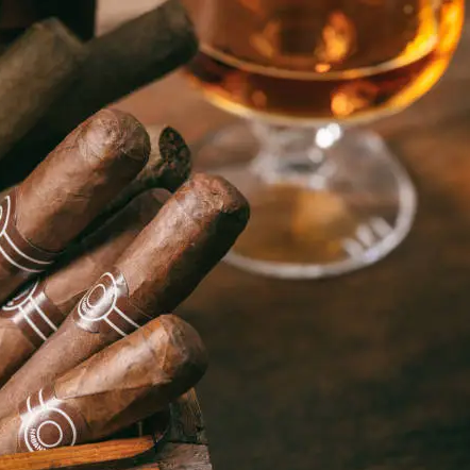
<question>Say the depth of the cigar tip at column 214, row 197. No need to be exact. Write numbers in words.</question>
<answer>Two hundred seventy-six millimetres.</answer>
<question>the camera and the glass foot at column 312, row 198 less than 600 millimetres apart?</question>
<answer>Yes.</answer>
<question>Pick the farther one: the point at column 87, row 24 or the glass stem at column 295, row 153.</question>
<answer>The glass stem at column 295, row 153.</answer>
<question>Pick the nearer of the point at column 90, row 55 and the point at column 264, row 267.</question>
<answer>The point at column 90, row 55.</answer>
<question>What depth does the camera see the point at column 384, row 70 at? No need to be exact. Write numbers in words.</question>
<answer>Three hundred eighty-five millimetres.</answer>
